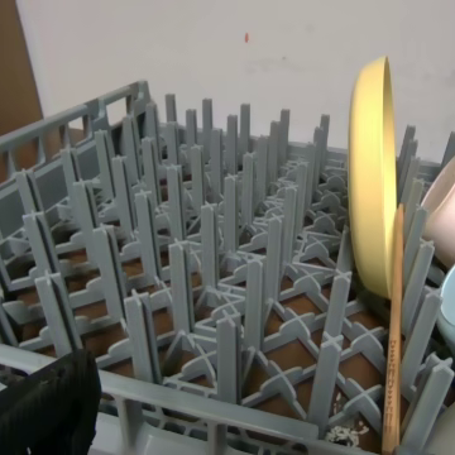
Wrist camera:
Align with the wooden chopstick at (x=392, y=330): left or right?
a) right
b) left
a) right
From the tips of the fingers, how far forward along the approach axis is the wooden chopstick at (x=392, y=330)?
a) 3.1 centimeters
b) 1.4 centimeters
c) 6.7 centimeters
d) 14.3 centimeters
d) 14.3 centimeters
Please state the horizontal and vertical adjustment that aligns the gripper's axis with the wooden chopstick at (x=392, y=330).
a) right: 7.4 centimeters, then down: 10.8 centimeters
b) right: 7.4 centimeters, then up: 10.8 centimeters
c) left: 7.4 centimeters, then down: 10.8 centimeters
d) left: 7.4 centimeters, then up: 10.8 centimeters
a) right: 7.4 centimeters, then down: 10.8 centimeters
